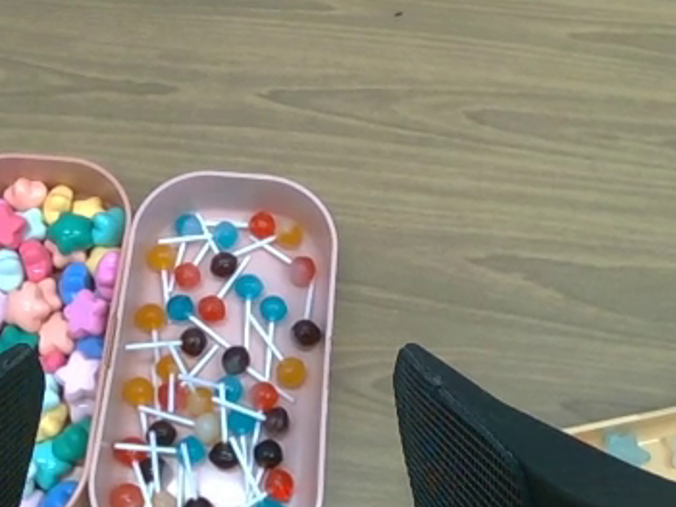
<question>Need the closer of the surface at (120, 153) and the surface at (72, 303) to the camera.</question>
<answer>the surface at (72, 303)</answer>
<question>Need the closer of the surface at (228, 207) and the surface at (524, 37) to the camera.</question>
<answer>the surface at (228, 207)</answer>
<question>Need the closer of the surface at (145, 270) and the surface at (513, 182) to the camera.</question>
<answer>the surface at (145, 270)</answer>
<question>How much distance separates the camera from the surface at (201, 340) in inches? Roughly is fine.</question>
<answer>15 in</answer>
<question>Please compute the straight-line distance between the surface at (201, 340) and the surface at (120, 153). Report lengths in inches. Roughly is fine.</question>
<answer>5 in</answer>
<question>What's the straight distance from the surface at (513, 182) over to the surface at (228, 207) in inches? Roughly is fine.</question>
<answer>6 in</answer>
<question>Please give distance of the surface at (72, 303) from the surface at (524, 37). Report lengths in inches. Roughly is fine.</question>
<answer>13 in</answer>
